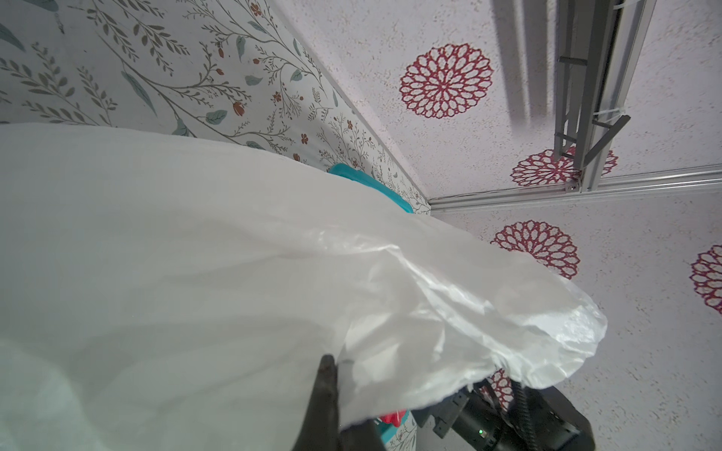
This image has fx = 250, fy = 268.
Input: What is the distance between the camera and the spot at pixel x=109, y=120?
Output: approx. 8.8 inches
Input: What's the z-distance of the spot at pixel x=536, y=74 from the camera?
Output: approx. 17.5 inches
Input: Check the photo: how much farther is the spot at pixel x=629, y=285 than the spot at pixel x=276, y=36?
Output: approx. 8.8 inches
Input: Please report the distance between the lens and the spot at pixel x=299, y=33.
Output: approx. 16.9 inches
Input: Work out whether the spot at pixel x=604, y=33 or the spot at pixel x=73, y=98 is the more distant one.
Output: the spot at pixel x=604, y=33
